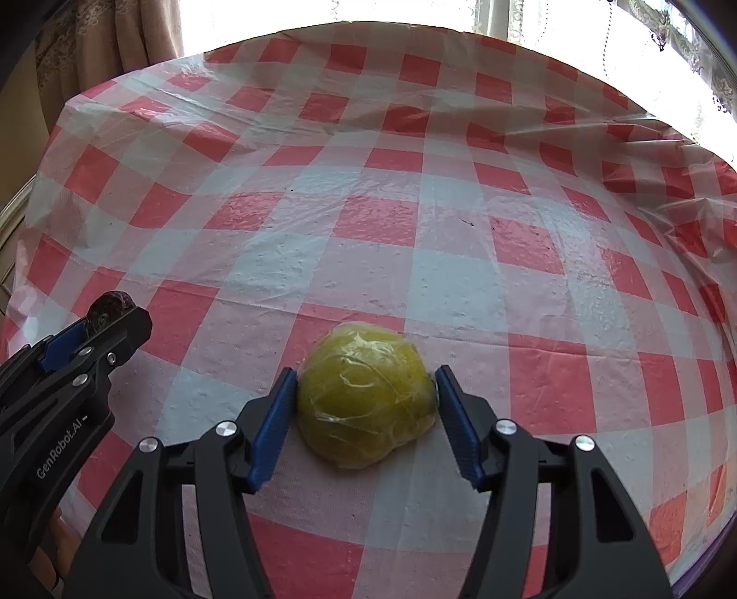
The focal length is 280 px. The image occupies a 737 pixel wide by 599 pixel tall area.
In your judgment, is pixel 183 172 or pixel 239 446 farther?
pixel 183 172

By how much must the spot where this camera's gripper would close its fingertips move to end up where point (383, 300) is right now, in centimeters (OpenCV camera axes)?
(0.8, -3.8, 2.6)

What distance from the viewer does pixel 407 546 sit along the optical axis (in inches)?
3.21

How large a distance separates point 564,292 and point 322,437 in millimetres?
172

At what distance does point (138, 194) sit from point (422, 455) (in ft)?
1.12

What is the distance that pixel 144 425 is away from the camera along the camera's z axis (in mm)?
107

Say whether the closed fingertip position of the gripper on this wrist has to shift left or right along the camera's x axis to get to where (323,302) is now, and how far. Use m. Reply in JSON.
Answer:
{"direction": "left", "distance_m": 0.025}

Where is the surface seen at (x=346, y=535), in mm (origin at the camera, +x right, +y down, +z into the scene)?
(-8, 92, 85)

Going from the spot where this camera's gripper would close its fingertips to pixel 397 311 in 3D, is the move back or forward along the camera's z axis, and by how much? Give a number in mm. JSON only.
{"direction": "forward", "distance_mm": 22}

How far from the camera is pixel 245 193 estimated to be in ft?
0.76

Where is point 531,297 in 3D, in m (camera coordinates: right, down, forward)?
(0.102, -0.004, 0.156)

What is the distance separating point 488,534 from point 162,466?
0.279 feet

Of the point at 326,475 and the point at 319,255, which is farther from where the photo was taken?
the point at 319,255

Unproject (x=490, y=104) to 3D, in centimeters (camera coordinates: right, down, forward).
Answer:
(17.4, -28.1, 30.3)

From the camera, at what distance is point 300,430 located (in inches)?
4.23

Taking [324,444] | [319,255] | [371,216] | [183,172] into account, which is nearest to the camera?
[324,444]

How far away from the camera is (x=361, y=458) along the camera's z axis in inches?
3.76

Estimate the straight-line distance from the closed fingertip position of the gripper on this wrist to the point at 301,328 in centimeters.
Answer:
4.5

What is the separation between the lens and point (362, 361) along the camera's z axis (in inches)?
3.97

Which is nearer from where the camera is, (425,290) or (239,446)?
(239,446)

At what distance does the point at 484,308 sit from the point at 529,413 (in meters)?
0.06

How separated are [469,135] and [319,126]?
20.0 centimetres

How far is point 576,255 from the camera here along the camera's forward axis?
0.598 ft

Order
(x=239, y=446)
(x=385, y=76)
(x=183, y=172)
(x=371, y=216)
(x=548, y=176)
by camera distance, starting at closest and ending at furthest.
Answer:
(x=239, y=446) < (x=371, y=216) < (x=183, y=172) < (x=548, y=176) < (x=385, y=76)

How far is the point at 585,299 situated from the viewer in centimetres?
15.5

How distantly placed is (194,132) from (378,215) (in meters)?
0.25

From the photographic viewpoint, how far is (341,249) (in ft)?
0.59
